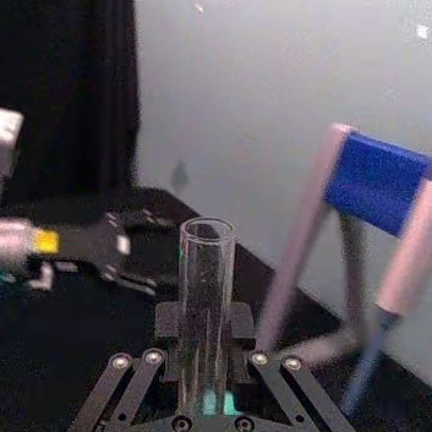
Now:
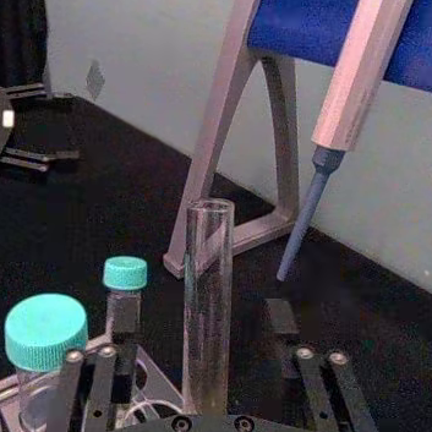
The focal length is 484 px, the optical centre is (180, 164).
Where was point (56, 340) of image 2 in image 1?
out of view
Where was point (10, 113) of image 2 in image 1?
[125, 239]
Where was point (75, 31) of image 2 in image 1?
[164, 132]
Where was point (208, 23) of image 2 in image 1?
[287, 150]
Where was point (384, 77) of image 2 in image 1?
out of view
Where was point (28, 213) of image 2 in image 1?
[124, 311]
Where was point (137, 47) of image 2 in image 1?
[221, 157]
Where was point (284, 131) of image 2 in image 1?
[353, 265]
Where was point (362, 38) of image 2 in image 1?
[420, 230]
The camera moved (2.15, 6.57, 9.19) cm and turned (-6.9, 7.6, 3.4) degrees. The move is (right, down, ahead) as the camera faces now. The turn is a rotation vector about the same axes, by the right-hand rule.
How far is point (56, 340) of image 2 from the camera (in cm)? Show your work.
In image 1: out of view, so can't triangulate
Depth by eye ≈ 19.5 cm
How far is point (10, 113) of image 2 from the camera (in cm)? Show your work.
In image 1: (125, 239)
Lens distortion: small
Without the rotation = (125, 239) rotated by (6.9, -7.6, -3.4) degrees = (63, 186)
Disparity in y = 186 − 113 = 73 px
Pixels from centre = 186 − 164 = 22 px
Depth = (focal length × move down − pixels from centre × move ahead) ÷ disparity = (484 × 6.57 − 22 × 9.19) ÷ 73 = (3179.88 − 202.18) ÷ 73 = 2977.7 ÷ 73 = 40.8 cm
